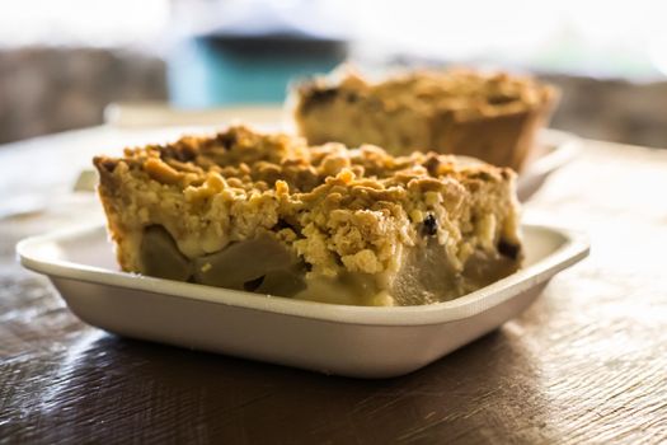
**In this picture, how far from the camera is the cake in background in cm? Roughly is fine.**
73cm

**please estimate depth for the white plastic tray at (291, 317)
I need it in cm. Roughly is fine.**
40cm

**distance from camera to the teal container in cm? Roughly is fine.**
179cm

**How long is the white plastic tray at (291, 317) at its longest point in cm? Roughly is fine.**
16cm

